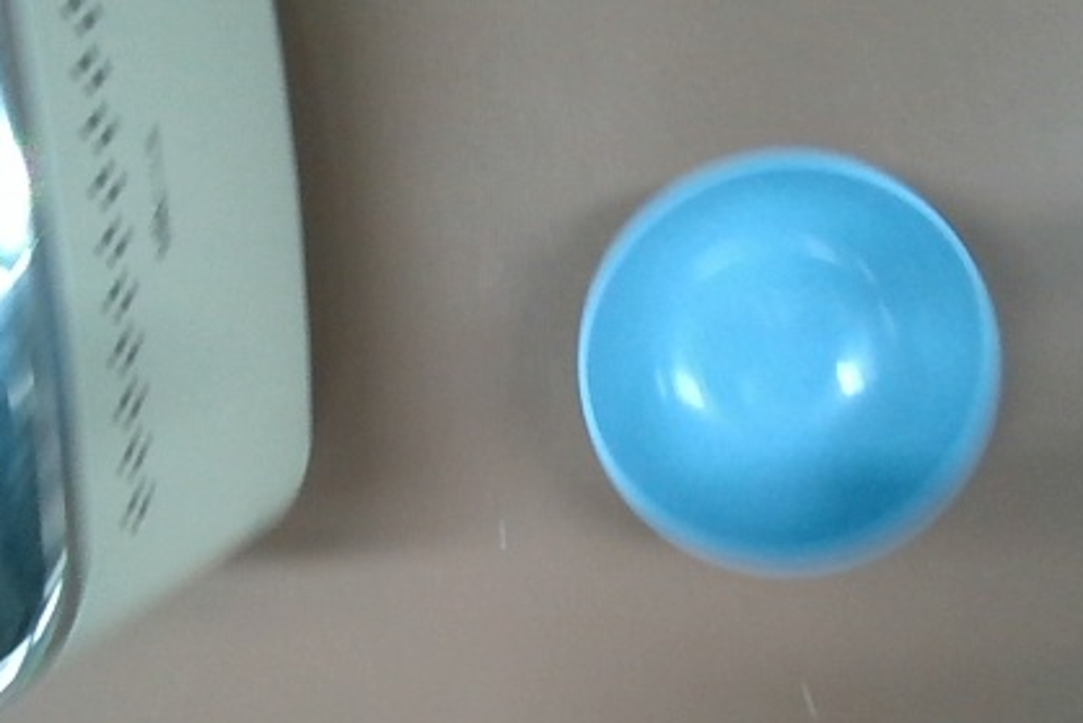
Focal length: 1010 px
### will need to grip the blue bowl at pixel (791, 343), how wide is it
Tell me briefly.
Something like 14.1 cm.

